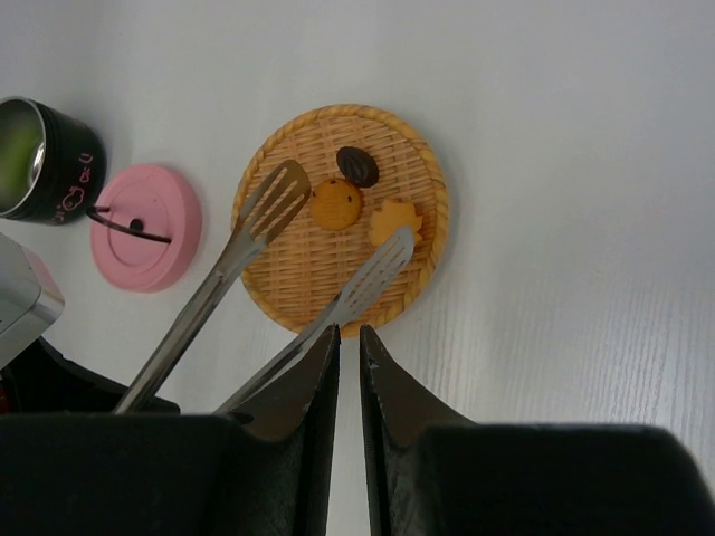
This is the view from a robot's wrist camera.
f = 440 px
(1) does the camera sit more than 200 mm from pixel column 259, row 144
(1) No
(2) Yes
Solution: 2
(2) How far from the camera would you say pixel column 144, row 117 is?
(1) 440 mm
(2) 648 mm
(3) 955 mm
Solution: 1
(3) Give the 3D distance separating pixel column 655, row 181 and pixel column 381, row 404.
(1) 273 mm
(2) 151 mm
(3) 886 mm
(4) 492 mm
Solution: 1
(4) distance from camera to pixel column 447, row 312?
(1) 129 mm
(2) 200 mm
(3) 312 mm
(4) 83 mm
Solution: 3
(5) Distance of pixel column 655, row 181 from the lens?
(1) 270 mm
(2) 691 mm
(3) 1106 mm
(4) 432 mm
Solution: 1
